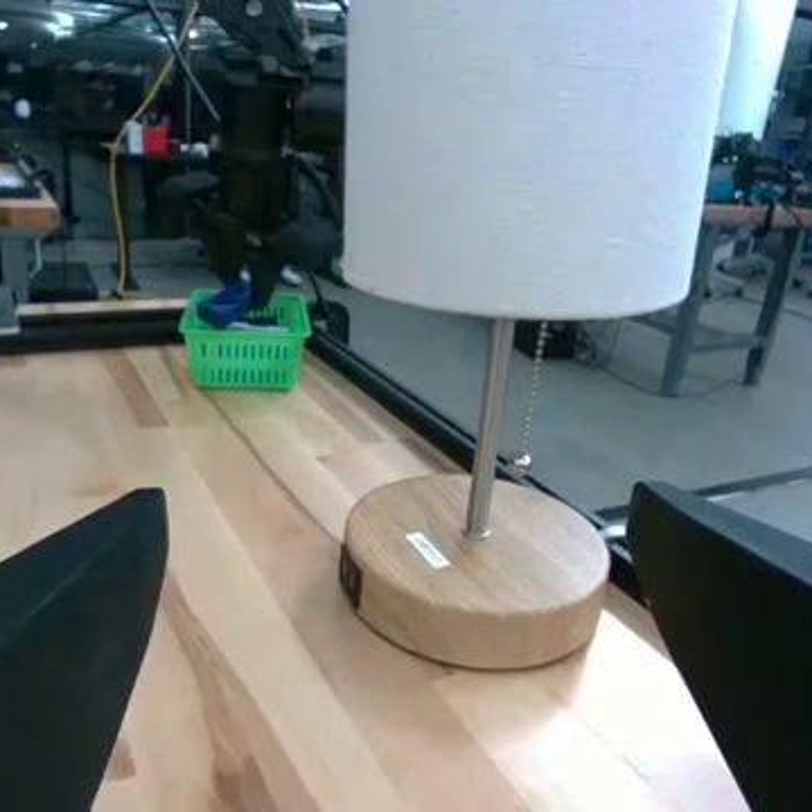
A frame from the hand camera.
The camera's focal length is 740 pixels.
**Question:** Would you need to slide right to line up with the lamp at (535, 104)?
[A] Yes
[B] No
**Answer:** A

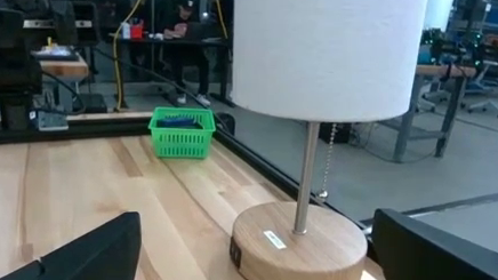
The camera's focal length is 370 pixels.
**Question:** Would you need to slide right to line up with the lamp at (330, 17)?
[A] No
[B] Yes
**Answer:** B

